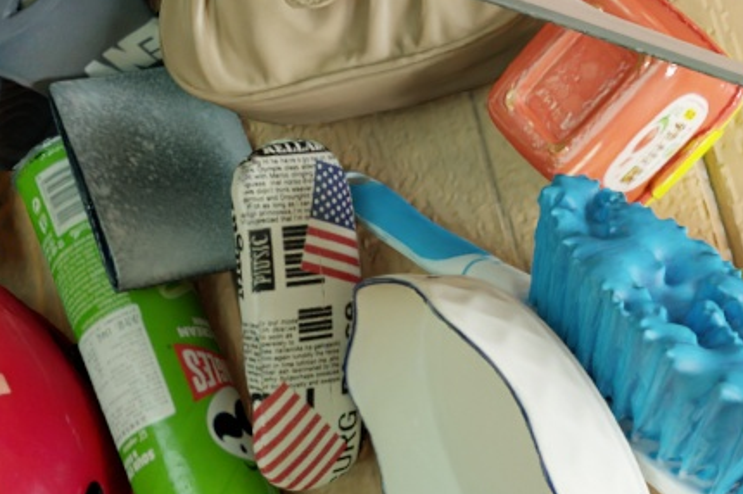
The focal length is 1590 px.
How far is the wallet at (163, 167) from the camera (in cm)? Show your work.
Endpoints: (151, 68), (151, 287)
True span ≈ 11.2 cm
Span in pixels = 287 - 68 = 219 px
Distance = focal length · true span / span in pixels = 1590 · 11.2 / 219 = 81.3 cm
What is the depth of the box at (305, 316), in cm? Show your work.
Endpoints: (285, 140), (312, 490)
True span ≈ 16.5 cm
Span in pixels = √((312 - 285)² + (490 - 140)²) = 351 px
Distance = focal length · true span / span in pixels = 1590 · 16.5 / 351 = 74.7 cm
